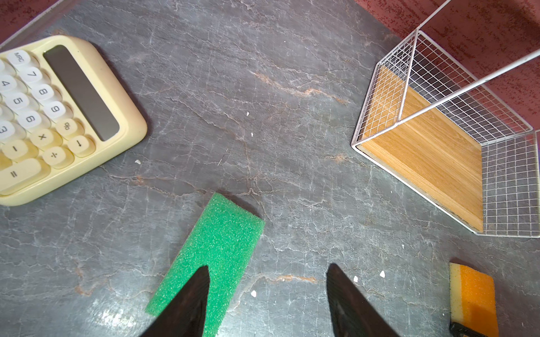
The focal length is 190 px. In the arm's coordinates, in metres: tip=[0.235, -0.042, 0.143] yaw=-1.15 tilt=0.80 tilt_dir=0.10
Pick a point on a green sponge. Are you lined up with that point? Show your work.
Green sponge: pixel (222, 242)
Where the gripper would land if it went straight down: (231, 250)
Gap right in the picture ≈ -0.010 m
Gap up in the picture ≈ 0.008 m
Picture right, in the arm's axes = (cos(yaw), sin(yaw)) = (cos(-1.15), sin(-1.15)) = (0.408, -0.913)
Picture up, in the arm's axes = (-sin(yaw), cos(yaw)) = (0.913, 0.408)
Move = gap right × picture right + gap up × picture up = -0.010 × (0.408, -0.913) + 0.008 × (0.913, 0.408) = (0.003, 0.012) m
Target = tip + move = (0.235, -0.042) + (0.003, 0.012) = (0.238, -0.030) m
Length of the move = √(0.003² + 0.012²) = 0.012 m
Lined up (within 0.02 m)? 0.012 < 0.02, so yes
